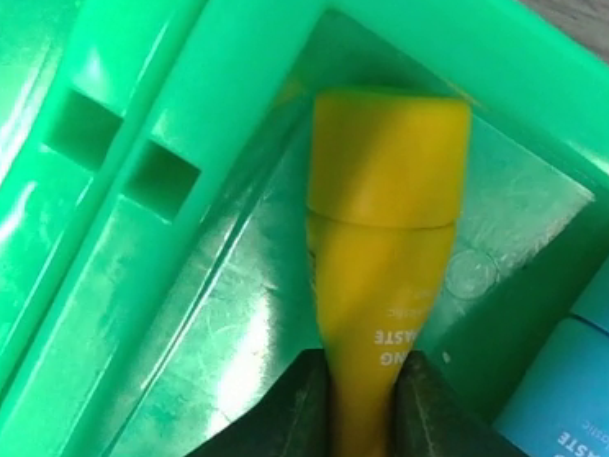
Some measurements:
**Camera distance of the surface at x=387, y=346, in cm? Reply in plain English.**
The z-distance from the camera to the surface at x=387, y=346 is 12.3 centimetres.

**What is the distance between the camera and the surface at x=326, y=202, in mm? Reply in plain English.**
The surface at x=326, y=202 lies at roughly 121 millimetres from the camera.

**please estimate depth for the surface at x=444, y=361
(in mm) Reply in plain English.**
The surface at x=444, y=361 appears at a camera distance of 153 millimetres.

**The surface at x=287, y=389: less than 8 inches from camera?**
Yes

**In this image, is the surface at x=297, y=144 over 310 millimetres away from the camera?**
No

